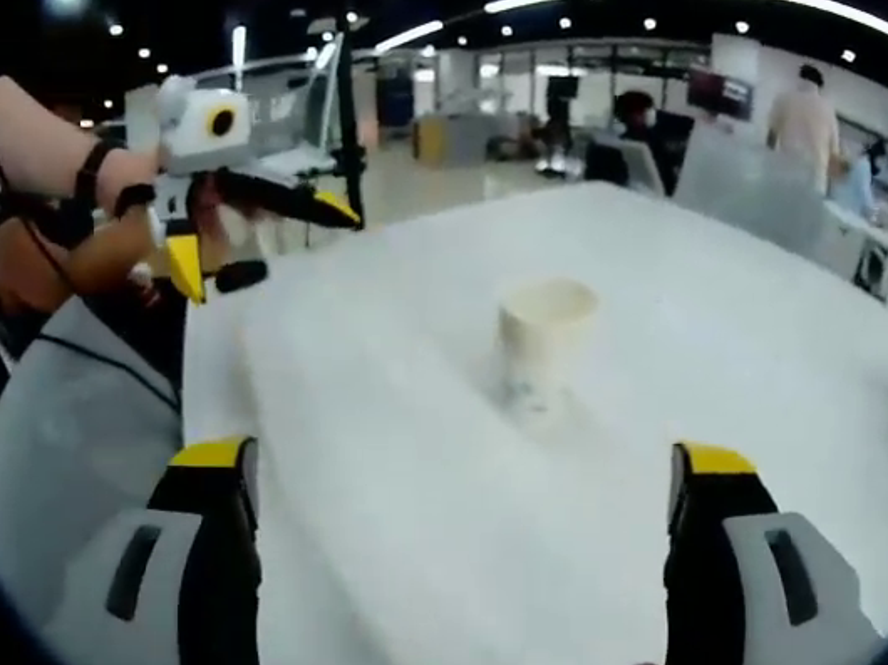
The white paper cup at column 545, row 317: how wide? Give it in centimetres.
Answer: 5.9 centimetres.
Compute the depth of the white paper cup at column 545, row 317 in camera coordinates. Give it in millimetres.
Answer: 241 millimetres.
